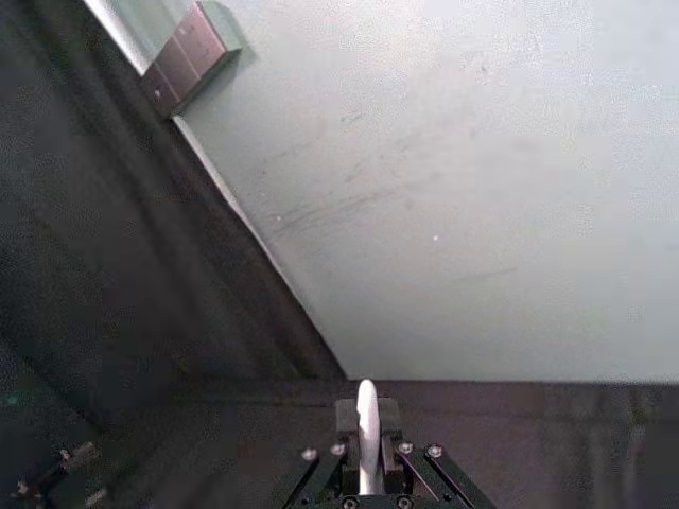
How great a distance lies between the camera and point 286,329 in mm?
994

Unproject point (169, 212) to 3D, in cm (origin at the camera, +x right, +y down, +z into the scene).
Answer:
(-36.5, -9.2, 89.6)

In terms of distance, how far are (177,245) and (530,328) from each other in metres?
0.724

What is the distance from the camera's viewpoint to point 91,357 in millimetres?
831

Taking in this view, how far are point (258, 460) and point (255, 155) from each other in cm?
56.9

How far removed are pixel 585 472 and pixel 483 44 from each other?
485mm

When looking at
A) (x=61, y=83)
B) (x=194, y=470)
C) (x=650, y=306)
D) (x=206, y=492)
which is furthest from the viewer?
(x=61, y=83)

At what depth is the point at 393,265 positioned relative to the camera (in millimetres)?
803

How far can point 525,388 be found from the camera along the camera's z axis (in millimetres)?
363

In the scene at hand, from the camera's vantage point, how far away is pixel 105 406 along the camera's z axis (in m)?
0.842

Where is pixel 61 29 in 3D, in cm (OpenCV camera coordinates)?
(-53.7, -43.8, 80.1)

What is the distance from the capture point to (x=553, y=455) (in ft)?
1.006

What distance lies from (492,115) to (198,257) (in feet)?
2.174

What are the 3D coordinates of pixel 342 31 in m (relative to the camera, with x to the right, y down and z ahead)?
(0.005, -0.331, 0.614)

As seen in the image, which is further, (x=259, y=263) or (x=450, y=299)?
(x=259, y=263)

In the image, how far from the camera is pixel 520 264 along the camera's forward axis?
662 millimetres

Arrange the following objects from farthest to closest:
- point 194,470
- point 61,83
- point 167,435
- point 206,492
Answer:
1. point 61,83
2. point 167,435
3. point 194,470
4. point 206,492

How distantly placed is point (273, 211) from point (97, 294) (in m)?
0.394

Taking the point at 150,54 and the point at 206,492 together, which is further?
the point at 150,54

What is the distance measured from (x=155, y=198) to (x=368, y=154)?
0.479 metres

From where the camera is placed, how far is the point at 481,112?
573 mm

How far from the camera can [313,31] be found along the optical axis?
0.636 metres

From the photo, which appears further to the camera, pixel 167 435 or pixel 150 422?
pixel 150 422
